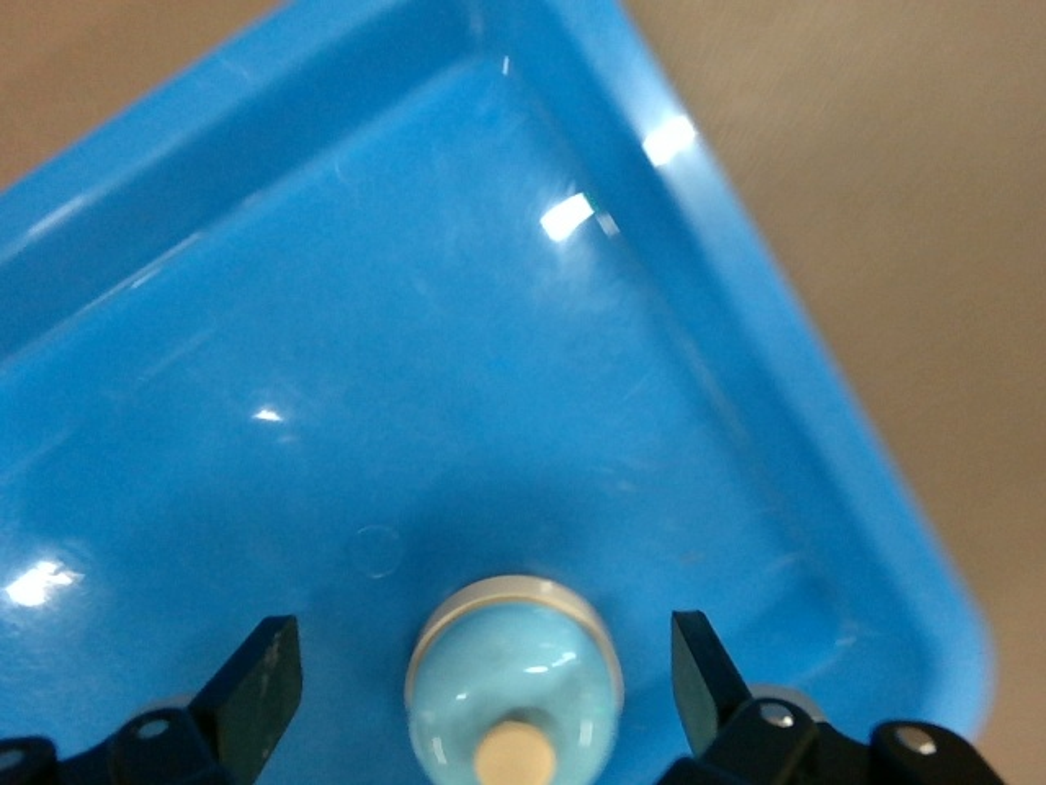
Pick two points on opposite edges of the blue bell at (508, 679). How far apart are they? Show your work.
Physical span ≈ 6.4 cm
Opposite edges: (406, 679), (621, 679)
Apparent span = 621 - 406 = 215 px
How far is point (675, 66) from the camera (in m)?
0.19
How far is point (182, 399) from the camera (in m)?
0.19
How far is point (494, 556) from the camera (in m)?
0.20
